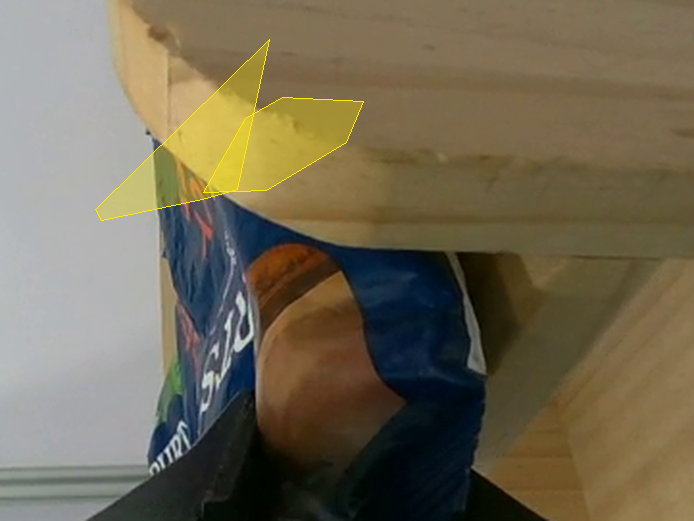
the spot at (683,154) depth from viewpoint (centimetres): 8.0
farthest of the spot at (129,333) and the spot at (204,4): spot at (129,333)
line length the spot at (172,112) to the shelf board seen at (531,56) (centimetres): 4.0
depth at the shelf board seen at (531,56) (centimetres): 8.7
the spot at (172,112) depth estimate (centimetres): 8.2
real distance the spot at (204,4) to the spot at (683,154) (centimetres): 5.3
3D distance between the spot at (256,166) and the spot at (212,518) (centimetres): 3.9
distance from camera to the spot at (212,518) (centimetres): 8.3
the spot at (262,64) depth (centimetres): 7.7
